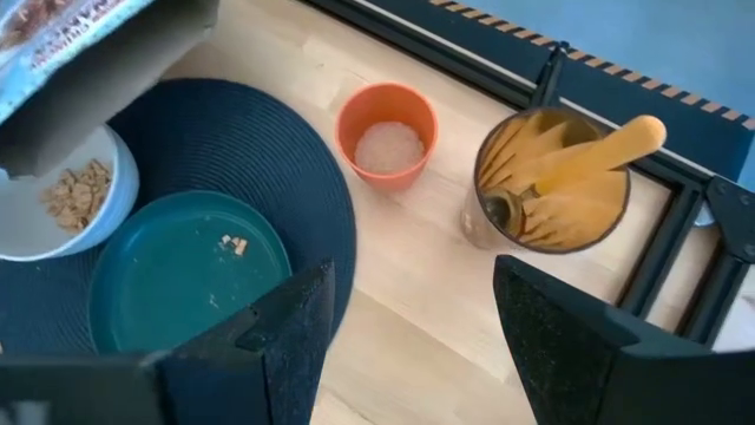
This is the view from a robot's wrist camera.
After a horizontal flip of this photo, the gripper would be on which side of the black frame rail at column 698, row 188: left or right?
Right.
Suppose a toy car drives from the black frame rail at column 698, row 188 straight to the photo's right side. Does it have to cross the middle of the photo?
No.
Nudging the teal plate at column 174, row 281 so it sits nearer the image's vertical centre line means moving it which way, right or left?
Right.
